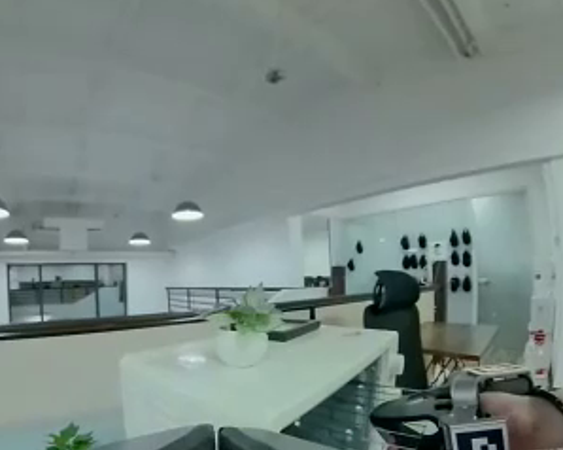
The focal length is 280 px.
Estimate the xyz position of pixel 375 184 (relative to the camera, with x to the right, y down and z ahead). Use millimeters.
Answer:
(1160, -517, 3659)

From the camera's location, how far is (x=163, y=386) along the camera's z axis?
0.824ft

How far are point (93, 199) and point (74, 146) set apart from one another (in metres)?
1.98

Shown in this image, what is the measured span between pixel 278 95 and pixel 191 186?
2.92 meters

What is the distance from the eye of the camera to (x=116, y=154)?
425.8 cm

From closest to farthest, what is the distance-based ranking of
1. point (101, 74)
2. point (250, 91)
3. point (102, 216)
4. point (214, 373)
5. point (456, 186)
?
point (214, 373) → point (101, 74) → point (250, 91) → point (456, 186) → point (102, 216)

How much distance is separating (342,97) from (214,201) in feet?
10.19

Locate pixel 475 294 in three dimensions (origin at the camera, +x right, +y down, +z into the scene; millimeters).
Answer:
(3195, 972, 4341)

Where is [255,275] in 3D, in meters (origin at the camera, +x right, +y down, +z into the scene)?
(-0.474, 0.953, 5.435)

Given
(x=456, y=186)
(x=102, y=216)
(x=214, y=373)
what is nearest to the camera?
(x=214, y=373)

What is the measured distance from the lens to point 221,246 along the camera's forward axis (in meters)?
6.15

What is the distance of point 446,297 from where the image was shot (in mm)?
3045

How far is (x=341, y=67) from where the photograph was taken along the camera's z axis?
3.47m

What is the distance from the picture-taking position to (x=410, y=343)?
127.1 cm

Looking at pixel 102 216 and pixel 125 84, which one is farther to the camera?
pixel 102 216

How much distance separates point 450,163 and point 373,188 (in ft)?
3.11

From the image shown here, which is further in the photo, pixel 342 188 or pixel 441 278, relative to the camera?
pixel 342 188

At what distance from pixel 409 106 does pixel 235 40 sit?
208.3 cm

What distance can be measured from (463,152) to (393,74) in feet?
4.32

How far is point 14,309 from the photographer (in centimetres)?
429.7

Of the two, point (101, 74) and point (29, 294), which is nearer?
point (101, 74)

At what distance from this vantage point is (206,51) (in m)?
2.95

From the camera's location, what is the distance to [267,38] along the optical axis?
9.605 feet
